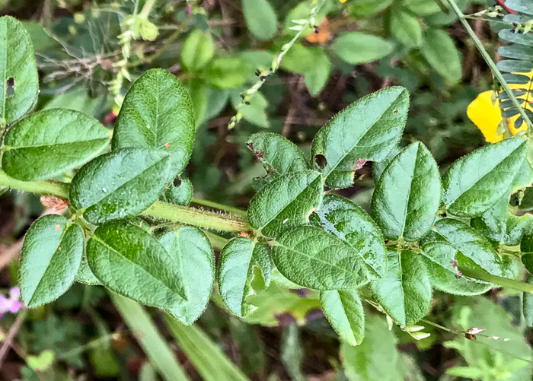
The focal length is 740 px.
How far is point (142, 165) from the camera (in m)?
0.145
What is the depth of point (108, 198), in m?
0.147
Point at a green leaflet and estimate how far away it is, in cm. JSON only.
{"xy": [157, 119], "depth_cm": 15.9}
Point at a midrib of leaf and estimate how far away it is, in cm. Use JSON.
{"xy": [54, 144], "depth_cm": 14.6}
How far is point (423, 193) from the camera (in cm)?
16.0
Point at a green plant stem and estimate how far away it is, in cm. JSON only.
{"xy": [196, 217], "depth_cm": 15.7}
